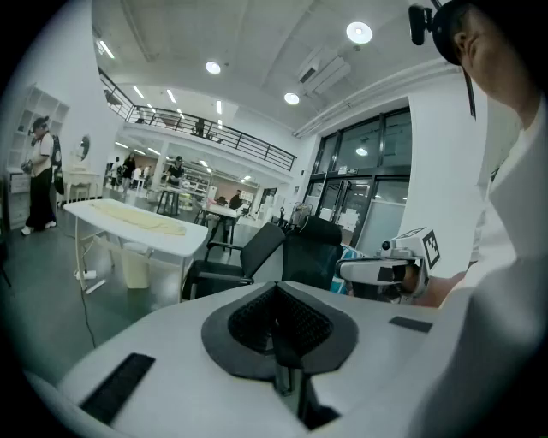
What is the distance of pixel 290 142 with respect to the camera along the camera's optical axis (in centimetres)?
569.7

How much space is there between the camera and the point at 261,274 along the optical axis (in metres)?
2.200

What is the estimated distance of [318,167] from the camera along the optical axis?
4898mm

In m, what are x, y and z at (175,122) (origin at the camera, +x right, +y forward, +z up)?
(-4.222, 3.884, 4.050)

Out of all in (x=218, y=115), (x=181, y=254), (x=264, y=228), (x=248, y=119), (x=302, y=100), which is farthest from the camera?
(x=218, y=115)

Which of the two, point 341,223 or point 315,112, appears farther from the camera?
point 315,112

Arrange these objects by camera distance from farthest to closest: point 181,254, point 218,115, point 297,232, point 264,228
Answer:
point 218,115 → point 264,228 → point 297,232 → point 181,254

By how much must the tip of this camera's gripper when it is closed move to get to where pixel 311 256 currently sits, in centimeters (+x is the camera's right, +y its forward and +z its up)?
(24.9, 78.4, -21.8)

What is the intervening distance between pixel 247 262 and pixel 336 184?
3664 mm

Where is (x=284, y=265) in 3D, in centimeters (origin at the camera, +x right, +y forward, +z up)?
(6.4, 87.2, -32.9)

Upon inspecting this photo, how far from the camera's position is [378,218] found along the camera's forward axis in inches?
94.39

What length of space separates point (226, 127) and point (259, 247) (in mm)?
5672

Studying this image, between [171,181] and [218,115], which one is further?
[218,115]

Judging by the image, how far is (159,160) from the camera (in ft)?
12.181

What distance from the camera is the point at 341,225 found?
321.8cm

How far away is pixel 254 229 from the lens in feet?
17.805

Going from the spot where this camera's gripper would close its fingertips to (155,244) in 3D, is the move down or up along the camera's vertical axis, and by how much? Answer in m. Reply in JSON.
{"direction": "down", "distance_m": 0.091}

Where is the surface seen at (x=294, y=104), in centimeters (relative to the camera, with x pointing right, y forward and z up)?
(79.6, 445.6, 487.7)

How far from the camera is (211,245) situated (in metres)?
1.125

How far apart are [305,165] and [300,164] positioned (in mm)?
453

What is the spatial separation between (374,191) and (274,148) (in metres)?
4.519

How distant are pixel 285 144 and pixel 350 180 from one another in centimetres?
380.4

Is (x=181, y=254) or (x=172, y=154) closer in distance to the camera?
(x=181, y=254)

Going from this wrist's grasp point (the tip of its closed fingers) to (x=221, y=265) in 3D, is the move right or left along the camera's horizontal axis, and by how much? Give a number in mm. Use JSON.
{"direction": "left", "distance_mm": 528}

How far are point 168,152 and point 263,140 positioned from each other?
403.9 centimetres

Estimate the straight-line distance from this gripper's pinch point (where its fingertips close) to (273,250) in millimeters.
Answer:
712

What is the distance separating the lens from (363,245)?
2.593 meters
